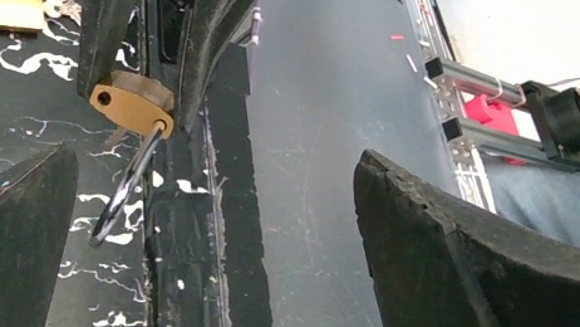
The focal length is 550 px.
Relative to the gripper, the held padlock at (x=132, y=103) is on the left.
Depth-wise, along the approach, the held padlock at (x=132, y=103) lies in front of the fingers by 3.2 centimetres.
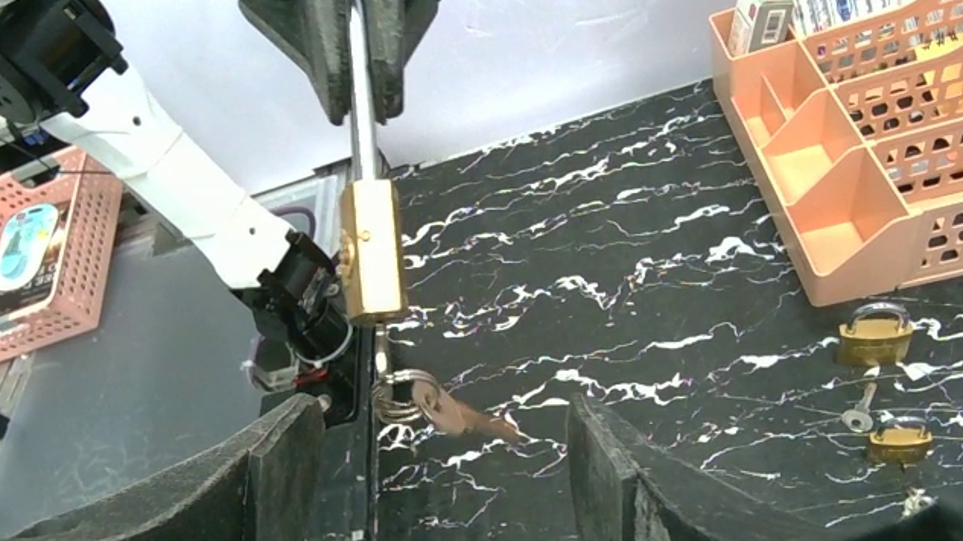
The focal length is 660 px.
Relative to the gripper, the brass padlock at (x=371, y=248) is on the left.
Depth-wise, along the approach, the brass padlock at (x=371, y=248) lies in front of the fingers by 0.9 centimetres.
